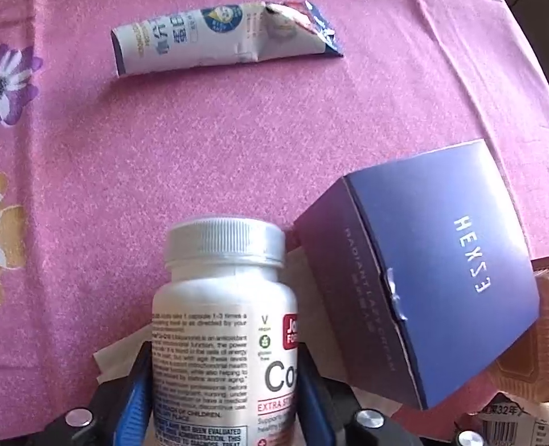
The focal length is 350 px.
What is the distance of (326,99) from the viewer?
176 millimetres

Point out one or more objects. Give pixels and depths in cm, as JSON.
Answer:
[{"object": "purple box", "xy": [426, 275], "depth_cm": 10.1}, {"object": "white pill bottle", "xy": [224, 360], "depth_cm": 8.7}, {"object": "tabletop", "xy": [90, 167], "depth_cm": 14.1}]

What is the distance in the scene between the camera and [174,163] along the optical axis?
150mm

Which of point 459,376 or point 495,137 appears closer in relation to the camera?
point 459,376

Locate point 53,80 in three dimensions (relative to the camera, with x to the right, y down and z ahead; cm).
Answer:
(-11.2, -8.0, 14.7)

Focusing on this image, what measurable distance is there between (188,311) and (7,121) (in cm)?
14.5

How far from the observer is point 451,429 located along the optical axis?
14.9 cm

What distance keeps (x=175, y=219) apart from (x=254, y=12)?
0.11 metres

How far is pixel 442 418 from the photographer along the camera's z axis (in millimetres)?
149

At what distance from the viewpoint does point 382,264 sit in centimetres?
9.9

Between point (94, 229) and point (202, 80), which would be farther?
point (202, 80)

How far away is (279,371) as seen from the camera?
0.09 meters

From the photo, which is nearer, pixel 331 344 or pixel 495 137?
pixel 331 344

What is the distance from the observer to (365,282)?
4.24 inches

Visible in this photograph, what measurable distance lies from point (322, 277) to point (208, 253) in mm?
57

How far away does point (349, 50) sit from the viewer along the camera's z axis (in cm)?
19.1

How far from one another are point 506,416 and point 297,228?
141 millimetres

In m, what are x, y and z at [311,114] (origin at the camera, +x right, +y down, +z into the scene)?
(0.020, -0.055, 0.172)
